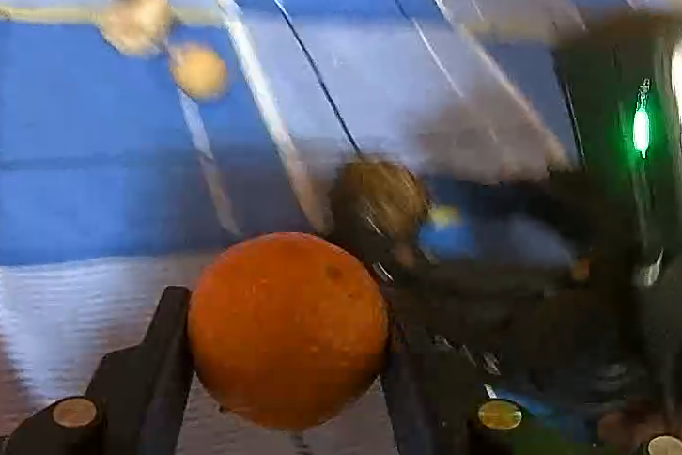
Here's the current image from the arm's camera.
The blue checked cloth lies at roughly 22.2cm from the camera.
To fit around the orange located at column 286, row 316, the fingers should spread 3.7cm.
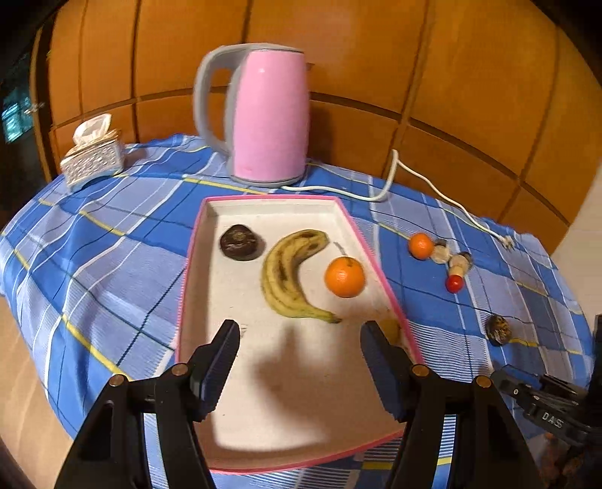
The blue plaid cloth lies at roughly 19.7cm from the camera.
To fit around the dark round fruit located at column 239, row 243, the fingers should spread 4.3cm.
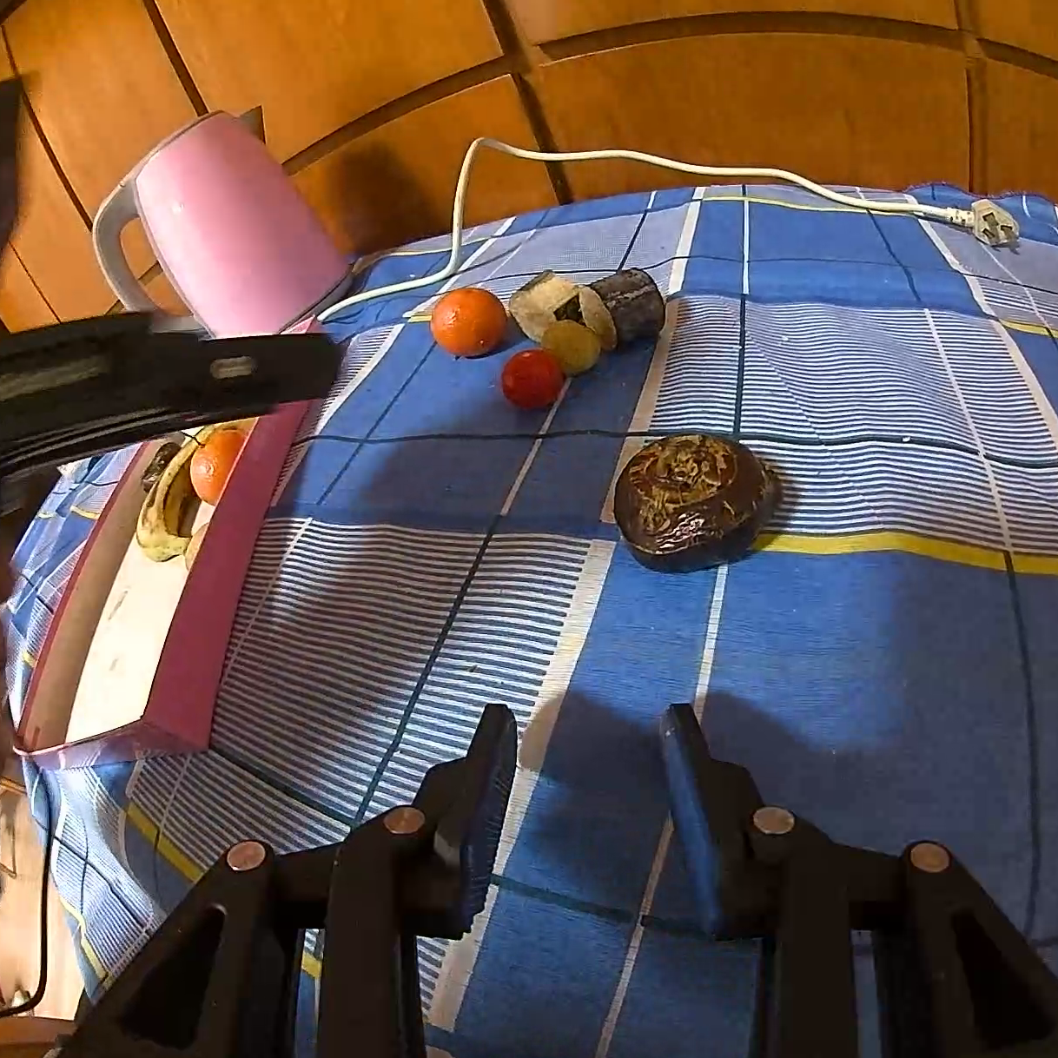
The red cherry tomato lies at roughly 20.6cm from the camera.
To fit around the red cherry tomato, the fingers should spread 2.6cm.
